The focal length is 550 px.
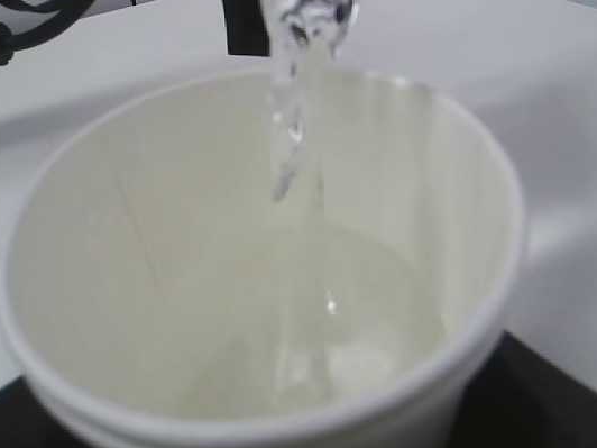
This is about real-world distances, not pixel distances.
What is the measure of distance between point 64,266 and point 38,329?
0.016m

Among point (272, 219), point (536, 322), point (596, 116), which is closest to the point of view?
point (272, 219)

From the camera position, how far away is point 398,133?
4.19 inches

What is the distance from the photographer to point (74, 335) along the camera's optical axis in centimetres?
8.7

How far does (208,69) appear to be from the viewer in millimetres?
486

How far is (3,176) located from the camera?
1.208ft

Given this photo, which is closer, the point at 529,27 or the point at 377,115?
the point at 377,115

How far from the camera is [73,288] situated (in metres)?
0.089

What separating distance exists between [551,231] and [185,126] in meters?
0.186

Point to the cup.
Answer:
[267, 291]

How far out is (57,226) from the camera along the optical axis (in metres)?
0.087

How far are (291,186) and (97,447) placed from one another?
6.6cm

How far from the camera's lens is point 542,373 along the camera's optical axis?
0.281 feet

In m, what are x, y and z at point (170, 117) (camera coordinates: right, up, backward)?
(-0.025, 0.021, -0.108)

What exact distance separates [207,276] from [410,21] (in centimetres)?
44.1

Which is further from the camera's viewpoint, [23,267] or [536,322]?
[536,322]

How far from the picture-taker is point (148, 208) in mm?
111

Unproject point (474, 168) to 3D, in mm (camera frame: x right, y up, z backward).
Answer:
(28, 9, -88)
